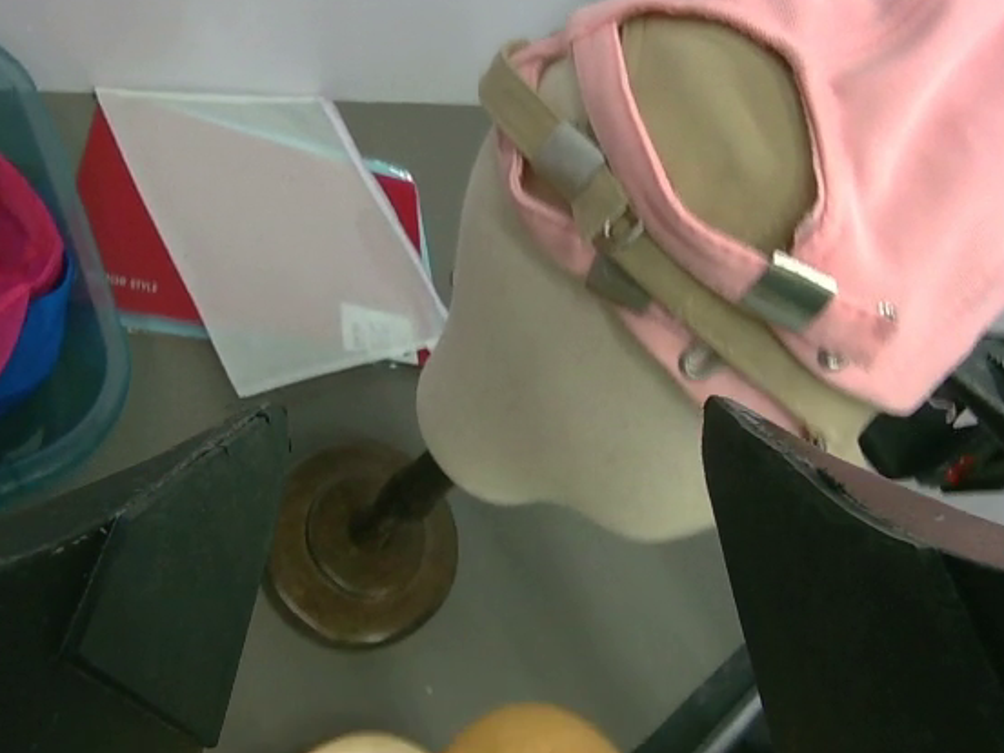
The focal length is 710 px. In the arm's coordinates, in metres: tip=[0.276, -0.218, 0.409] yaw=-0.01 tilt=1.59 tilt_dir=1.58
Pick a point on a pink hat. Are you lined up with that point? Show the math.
Pink hat: at (912, 50)
Where the gripper would land if lowered straight down: (159, 745)
Gap right in the picture: about 0.093 m
Gap up in the picture: about 0.110 m
Picture right, in the arm's axes = (cos(yaw), sin(yaw)) = (cos(-0.01), sin(-0.01)) = (1.000, -0.010)
Picture up, in the arm's axes = (-sin(yaw), cos(yaw)) = (0.010, 1.000)
Move = gap right * picture right + gap up * picture up = 0.093 * (1.000, -0.010) + 0.110 * (0.010, 1.000) = (0.094, 0.109) m
Target = tip + move = (0.276, -0.218) + (0.094, 0.109) = (0.370, -0.109) m
Length of the move = sqrt(0.094^2 + 0.109^2) = 0.144 m
Lined up (within 0.02 m)? 0.144 >= 0.02, so no
